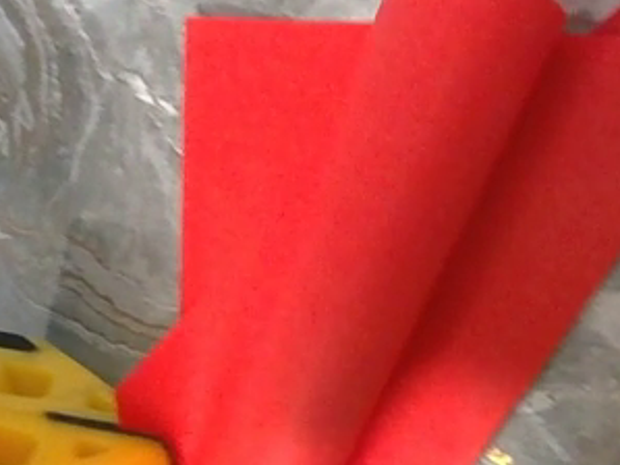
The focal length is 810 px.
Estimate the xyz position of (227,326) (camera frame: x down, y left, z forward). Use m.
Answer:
(0.016, 0.014, 0.133)

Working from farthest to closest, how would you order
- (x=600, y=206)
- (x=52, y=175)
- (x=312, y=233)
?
(x=52, y=175)
(x=312, y=233)
(x=600, y=206)

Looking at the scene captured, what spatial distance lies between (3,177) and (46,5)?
0.142 feet

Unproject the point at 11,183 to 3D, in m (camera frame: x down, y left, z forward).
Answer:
(-0.011, 0.068, 0.179)

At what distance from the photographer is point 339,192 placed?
105 mm

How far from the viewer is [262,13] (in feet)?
0.402

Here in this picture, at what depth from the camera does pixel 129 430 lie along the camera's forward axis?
142 mm

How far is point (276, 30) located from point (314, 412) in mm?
55

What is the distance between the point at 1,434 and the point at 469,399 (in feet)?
0.261

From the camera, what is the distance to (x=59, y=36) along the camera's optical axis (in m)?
0.158

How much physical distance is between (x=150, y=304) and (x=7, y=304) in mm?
57

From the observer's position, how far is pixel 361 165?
100 millimetres

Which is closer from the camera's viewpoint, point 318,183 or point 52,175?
point 318,183

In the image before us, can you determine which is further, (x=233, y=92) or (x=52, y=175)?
(x=52, y=175)

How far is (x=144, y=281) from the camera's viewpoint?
0.497ft

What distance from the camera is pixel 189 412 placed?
0.456 ft

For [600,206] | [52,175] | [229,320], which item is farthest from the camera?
[52,175]

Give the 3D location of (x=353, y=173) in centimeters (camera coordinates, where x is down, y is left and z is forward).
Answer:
(-0.7, -0.5, 10.2)

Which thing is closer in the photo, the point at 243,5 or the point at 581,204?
the point at 581,204

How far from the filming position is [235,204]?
0.130 metres

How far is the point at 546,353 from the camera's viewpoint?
3.89 inches

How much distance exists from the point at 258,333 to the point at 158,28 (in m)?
0.055

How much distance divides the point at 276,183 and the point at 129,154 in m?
0.039
